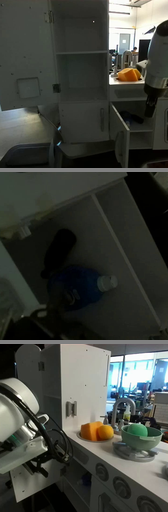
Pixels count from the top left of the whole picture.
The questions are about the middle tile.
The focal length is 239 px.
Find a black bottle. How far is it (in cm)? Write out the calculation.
Pixel: (59, 250)
Endpoints: (47, 248), (65, 259)
Apparent size = √((65 − 47)² + (259 − 248)²) = 21 px
Physical size ≈ 3.8 cm
Distance from the camera = focal length × physical size ÷ apparent size = 239 × 3.8 ÷ 21 = 43.2 cm
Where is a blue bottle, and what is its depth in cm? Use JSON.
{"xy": [84, 286], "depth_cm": 38.7}
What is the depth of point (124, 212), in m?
0.446
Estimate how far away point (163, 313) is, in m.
0.420
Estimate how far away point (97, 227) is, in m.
0.365
